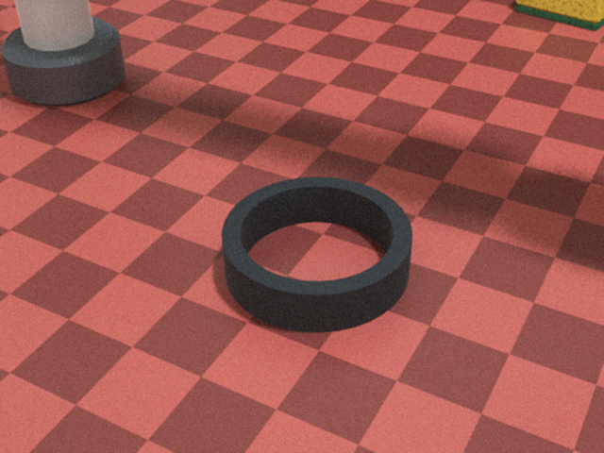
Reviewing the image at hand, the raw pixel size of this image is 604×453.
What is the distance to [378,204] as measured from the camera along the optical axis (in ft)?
1.37

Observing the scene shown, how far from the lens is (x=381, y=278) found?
0.37m

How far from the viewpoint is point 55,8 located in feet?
1.73

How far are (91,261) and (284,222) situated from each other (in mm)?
105

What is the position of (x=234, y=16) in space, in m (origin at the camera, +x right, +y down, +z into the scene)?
(-0.056, -0.175, 0.670)

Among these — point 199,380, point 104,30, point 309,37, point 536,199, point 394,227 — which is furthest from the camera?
point 309,37

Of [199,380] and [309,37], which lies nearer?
[199,380]

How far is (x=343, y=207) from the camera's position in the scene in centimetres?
43.5

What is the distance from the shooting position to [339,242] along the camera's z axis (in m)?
0.43

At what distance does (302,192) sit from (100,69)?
20.1cm

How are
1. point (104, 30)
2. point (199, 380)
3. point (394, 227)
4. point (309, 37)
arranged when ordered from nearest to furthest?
point (199, 380) < point (394, 227) < point (104, 30) < point (309, 37)

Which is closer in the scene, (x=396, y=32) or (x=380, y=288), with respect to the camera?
(x=380, y=288)

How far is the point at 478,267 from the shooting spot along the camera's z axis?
41.3cm

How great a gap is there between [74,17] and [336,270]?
26.5 centimetres

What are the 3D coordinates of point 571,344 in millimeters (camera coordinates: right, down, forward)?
(123, 54, 369)

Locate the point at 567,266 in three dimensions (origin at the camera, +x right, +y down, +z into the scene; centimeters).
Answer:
(13.6, 2.1, 41.2)

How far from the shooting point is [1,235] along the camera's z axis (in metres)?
0.44

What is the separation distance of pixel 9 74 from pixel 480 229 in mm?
334

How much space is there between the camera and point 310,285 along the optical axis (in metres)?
0.37

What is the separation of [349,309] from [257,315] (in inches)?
1.79

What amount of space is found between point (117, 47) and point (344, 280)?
28.4 cm

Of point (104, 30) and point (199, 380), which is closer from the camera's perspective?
point (199, 380)

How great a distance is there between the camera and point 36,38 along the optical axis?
0.54 m
